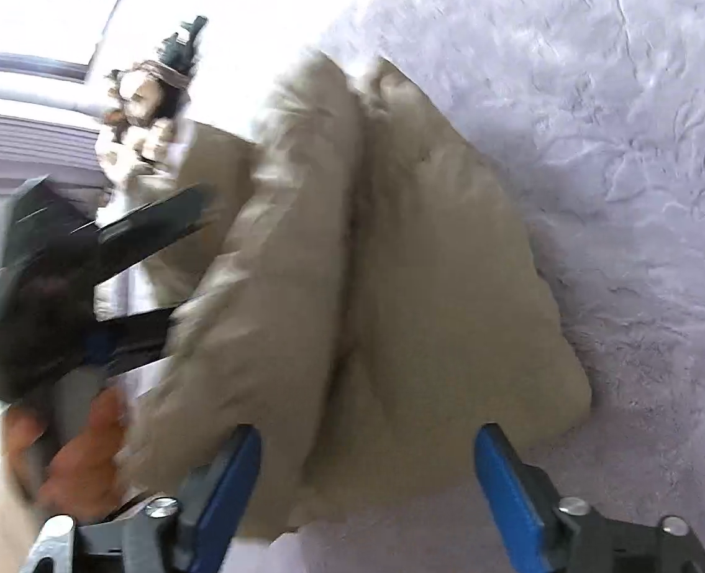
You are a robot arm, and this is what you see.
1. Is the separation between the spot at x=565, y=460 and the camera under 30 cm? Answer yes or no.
yes
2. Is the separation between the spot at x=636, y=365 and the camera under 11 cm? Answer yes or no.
no
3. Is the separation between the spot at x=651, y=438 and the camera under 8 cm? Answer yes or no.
no
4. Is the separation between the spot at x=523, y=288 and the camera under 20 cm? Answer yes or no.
yes
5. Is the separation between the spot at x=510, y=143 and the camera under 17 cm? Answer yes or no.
no
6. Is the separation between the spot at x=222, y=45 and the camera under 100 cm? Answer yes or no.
yes
